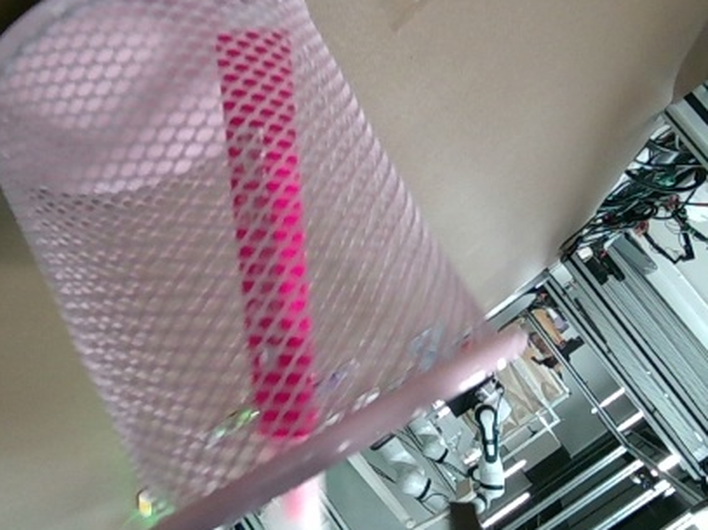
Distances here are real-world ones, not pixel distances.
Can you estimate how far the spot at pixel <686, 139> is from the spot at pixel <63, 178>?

69.4 centimeters

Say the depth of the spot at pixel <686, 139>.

68.7 centimeters

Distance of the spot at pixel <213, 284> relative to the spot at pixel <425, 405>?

4.3 centimeters

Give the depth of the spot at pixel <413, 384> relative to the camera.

11.6 centimeters

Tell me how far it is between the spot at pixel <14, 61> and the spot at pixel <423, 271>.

8.6 centimeters

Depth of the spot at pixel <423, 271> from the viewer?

12.6 centimeters

